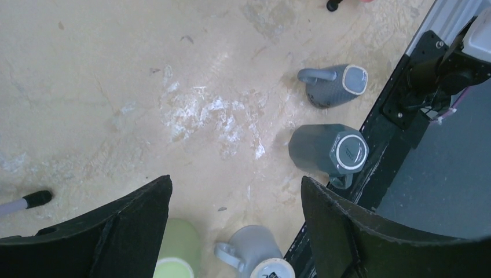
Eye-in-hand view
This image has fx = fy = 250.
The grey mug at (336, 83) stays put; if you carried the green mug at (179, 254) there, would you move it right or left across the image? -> right
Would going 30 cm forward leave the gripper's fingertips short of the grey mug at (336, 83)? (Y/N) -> N
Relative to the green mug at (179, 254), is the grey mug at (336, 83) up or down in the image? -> up
